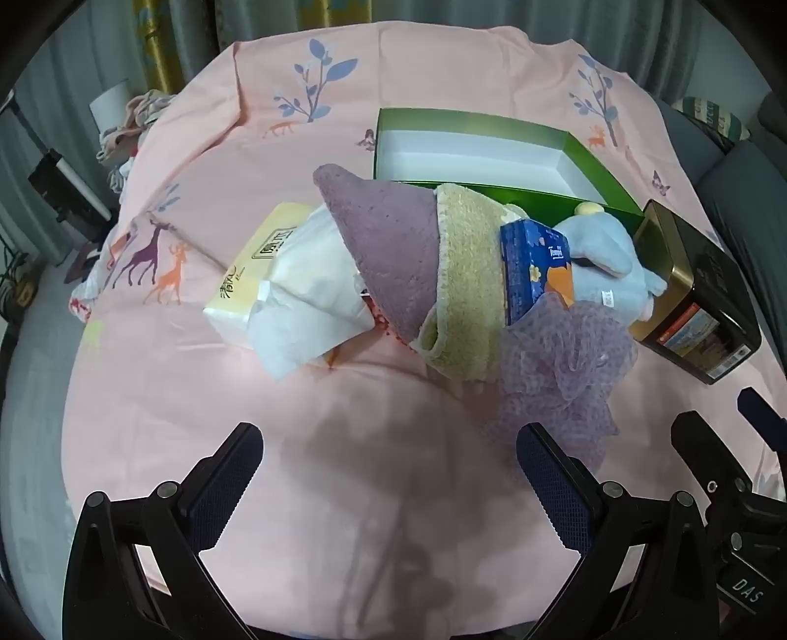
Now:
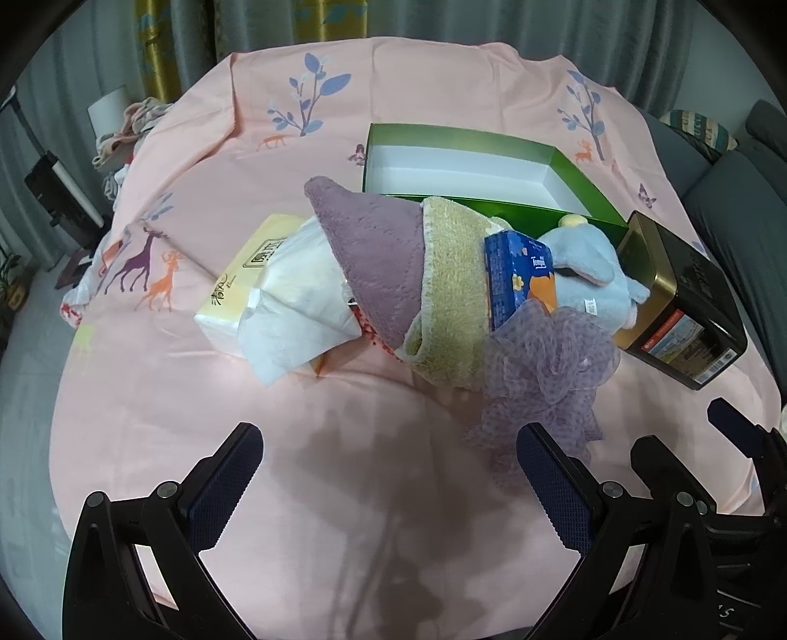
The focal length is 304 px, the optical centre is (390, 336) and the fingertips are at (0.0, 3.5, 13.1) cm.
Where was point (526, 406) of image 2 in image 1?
[542, 401]
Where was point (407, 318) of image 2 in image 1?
[422, 310]
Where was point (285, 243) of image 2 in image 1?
[295, 233]
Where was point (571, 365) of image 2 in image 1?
[589, 361]
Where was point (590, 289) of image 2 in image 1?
[606, 280]
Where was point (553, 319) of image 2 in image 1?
[571, 314]
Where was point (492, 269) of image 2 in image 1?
[508, 259]
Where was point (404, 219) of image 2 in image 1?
[417, 207]
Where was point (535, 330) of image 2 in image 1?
[554, 324]
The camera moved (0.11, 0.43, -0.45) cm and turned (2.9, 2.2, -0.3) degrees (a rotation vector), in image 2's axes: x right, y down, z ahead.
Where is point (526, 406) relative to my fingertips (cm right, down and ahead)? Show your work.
Match in image 1: (542, 401)
Lens distortion: too large to triangulate
Estimated depth ≈ 13.9 cm
Right of the camera ≈ 6.8 cm
Down from the camera ≈ 3.5 cm
From the fingertips = (right, down, depth) - fingertips = (6.8, 3.5, 13.9) - (0.0, 3.5, 13.1) = (6.8, 0.0, 0.8) cm
Would closing now pinch that exact spot? no
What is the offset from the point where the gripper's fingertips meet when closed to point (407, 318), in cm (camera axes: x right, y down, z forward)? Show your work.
Match in image 1: (422, 310)
Lens distortion: small
Without the rotation = (422, 310) rotated by (-2.9, -2.2, 0.3) degrees = (410, 326)
Disparity in y = 326 - 318 = 8 px, too small to triangulate
Estimated depth ≈ 15.7 cm
Right of the camera = (x - centre x) × depth / focal length = (407 - 390) × 15.7 / 304 = 0.9 cm
Down from the camera = (y - centre y) × depth / focal length = (318 - 336) × 15.7 / 304 = -0.9 cm
From the fingertips = (right, down, depth) - fingertips = (0.9, -0.9, 15.7) - (0.0, 3.5, 13.1) = (0.9, -4.4, 2.6) cm
Would closing now pinch that exact spot? no
